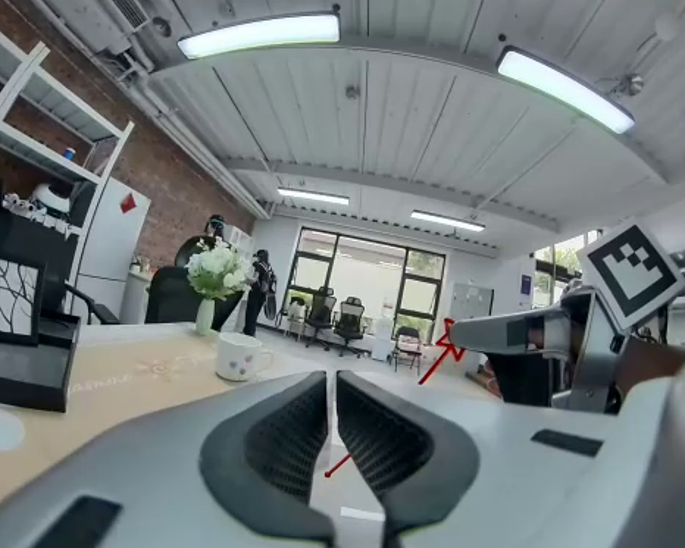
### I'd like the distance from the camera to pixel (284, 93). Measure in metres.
It's roughly 1.814m from the lens.

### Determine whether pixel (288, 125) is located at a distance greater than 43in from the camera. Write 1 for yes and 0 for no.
1

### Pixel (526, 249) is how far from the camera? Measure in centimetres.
That's 409.6cm.

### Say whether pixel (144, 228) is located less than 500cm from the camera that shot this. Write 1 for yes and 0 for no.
1

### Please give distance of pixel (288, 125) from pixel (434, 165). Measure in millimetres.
Looks like 1873mm.

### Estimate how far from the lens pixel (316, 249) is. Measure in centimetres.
Somewhere near 480.1cm.

